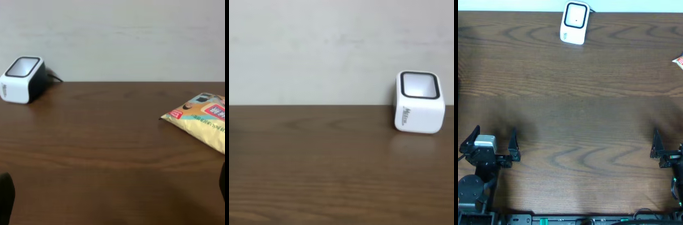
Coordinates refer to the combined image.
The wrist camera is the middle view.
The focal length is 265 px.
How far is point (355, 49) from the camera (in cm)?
56.3
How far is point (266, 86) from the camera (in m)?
0.599
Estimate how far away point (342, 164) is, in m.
0.423
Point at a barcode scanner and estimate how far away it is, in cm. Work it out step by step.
Position in the image: (419, 102)
Endpoints: (393, 100), (444, 104)
Size in pixels = √((444 − 393)² + (104 − 100)²) = 51 px
Actual size ≈ 9.2 cm
Depth = focal length × actual size / size in pixels = 265 × 9.2 / 51 = 47.8 cm
